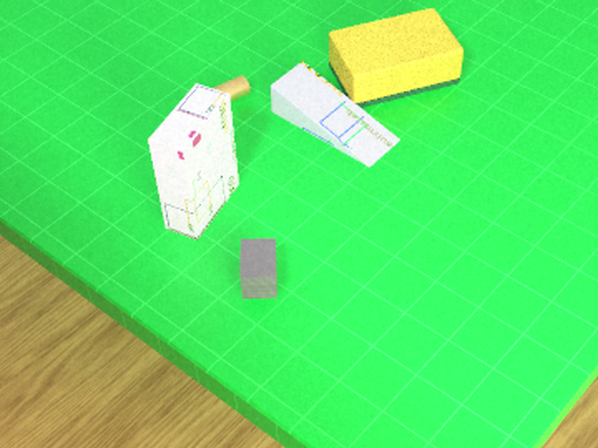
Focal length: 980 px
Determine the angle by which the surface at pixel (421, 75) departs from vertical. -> about 0°
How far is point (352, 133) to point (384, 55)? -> about 8.0 cm
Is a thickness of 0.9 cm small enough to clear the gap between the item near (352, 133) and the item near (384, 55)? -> no
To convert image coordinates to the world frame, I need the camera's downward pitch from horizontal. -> about 48°
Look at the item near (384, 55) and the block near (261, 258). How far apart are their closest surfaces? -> about 19.1 cm
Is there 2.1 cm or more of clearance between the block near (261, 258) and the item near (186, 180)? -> yes
